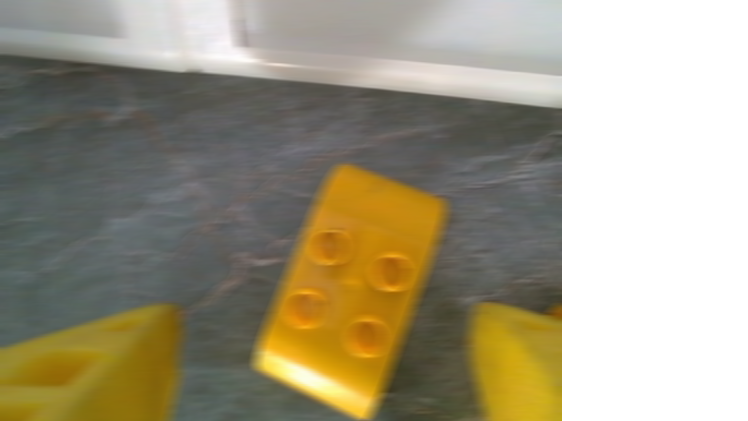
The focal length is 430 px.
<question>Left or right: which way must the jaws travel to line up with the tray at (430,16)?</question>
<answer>Going by the photo, right.</answer>
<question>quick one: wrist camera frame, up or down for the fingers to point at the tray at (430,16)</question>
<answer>Shift up.</answer>
